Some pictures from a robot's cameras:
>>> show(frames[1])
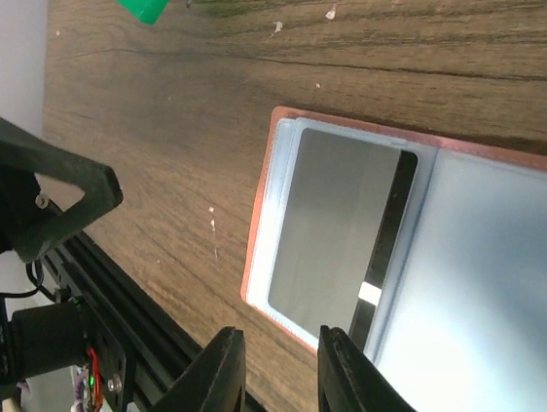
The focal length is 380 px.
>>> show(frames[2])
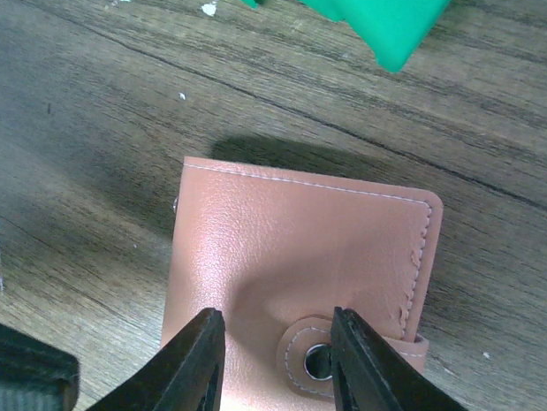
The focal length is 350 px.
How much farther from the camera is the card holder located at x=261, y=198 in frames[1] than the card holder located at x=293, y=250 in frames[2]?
9.3 cm
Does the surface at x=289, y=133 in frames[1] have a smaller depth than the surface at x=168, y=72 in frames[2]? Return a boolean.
false
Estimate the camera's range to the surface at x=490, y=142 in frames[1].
roughly 12.2 cm
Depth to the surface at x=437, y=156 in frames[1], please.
roughly 12.7 cm
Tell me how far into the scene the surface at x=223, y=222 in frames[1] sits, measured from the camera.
roughly 22.7 cm
